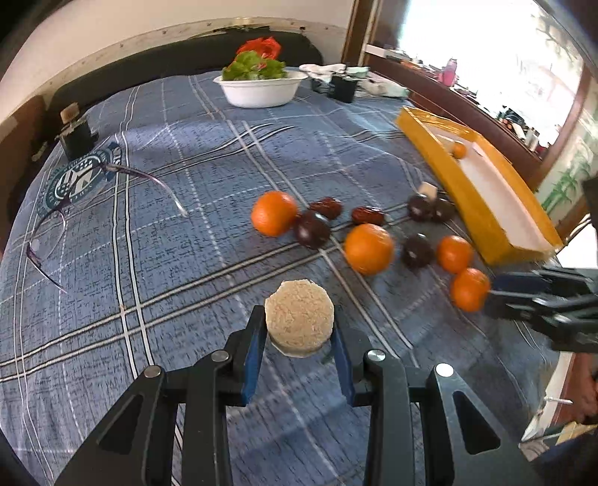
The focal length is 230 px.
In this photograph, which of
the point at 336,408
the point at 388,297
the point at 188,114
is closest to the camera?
the point at 336,408

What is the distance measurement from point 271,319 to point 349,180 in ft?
0.600

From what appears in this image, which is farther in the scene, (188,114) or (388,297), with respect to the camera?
(188,114)

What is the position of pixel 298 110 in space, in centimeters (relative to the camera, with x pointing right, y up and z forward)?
(0.0, 22.4, 31.8)

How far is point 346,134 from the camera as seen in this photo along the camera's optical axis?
0.973 ft

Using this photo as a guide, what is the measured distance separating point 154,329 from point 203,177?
15.1cm

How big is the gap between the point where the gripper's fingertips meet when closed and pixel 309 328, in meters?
0.034

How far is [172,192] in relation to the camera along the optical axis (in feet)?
0.619

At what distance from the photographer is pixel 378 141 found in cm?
29.9

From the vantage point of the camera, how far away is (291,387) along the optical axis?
0.116 m

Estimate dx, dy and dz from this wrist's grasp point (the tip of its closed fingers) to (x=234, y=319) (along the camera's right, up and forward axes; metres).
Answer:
(-0.040, -0.007, 0.005)

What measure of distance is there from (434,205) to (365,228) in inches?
4.42

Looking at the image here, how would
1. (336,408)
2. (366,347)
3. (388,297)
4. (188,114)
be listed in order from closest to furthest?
(366,347) < (336,408) < (388,297) < (188,114)

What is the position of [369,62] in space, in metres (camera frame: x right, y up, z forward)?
(0.453, 1.208, 1.048)

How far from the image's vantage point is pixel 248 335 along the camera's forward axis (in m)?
0.091

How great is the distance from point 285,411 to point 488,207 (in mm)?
259

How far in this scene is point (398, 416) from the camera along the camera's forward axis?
48mm

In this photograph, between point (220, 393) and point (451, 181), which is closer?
point (220, 393)

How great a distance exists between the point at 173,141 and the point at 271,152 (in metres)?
0.128

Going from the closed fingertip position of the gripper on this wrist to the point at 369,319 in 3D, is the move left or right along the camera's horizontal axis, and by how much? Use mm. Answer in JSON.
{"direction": "right", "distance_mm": 49}

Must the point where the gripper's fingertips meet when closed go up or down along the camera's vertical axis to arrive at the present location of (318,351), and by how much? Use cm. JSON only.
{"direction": "down", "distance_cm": 2.6}

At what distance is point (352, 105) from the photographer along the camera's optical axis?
15.04 inches

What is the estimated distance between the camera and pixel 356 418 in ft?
0.348

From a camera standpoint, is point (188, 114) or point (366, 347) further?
point (188, 114)

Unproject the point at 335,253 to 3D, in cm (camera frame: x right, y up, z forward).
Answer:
(2.9, -0.1, 17.6)

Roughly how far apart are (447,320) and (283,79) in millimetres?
345

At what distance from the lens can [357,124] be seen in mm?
316
